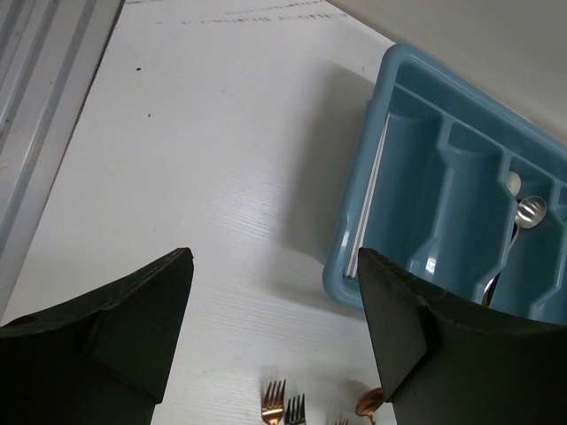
Need depth of the surface at (102, 360) from the camera. Use mm. Tell me briefly.
Answer: 78 mm from the camera.
Which one's nearer, the surface at (409, 40) or the surface at (131, 368)? Tell me briefly.
Answer: the surface at (131, 368)
Calculate the distance from the surface at (168, 218) to the surface at (131, 368). Use mm. Answer in a sentence.
Answer: It comes to 297 mm.
Please determine whether the surface at (416, 235) is closer to the camera than the surface at (85, 179). Yes or no?
Answer: No
Checking: how far is the surface at (190, 167) from my camera right now? Use mm. Tell me briefly.
Answer: Roughly 385 mm from the viewpoint.
What's the depth to the surface at (168, 218)? Use mm. Tell me briefly.
Answer: About 373 mm from the camera.
